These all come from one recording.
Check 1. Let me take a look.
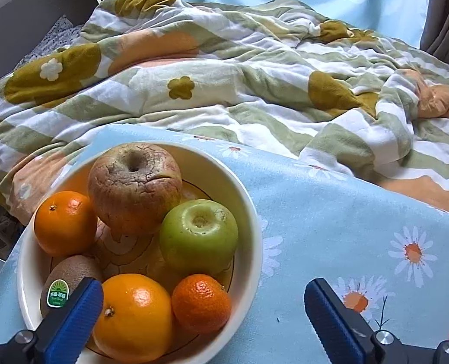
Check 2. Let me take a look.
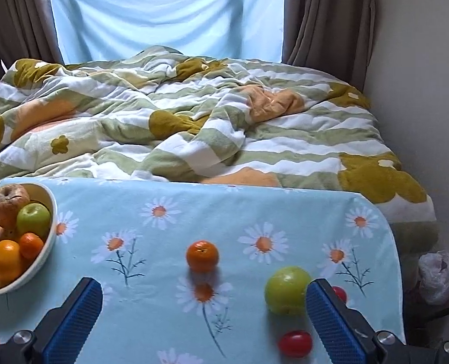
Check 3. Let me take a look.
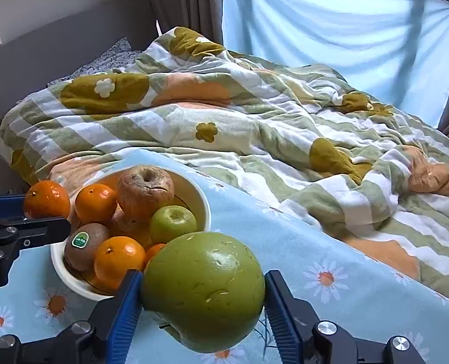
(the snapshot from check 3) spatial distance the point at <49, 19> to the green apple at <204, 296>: 1458 mm.
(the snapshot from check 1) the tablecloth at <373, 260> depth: 182 mm.
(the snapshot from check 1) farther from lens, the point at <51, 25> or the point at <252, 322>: The point at <51, 25>.
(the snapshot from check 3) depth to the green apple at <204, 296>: 89 mm.
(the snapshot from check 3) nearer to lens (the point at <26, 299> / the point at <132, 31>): The point at <26, 299>.
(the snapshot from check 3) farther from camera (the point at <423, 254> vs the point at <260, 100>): The point at <260, 100>.
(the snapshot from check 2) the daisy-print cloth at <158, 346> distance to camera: 229 mm.
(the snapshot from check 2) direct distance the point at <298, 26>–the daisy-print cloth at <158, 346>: 1390 mm.
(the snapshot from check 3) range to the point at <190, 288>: 91 mm.
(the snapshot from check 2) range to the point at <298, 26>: 1135 mm.
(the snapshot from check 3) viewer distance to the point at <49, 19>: 912 mm.
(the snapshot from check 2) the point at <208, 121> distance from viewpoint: 727 mm.
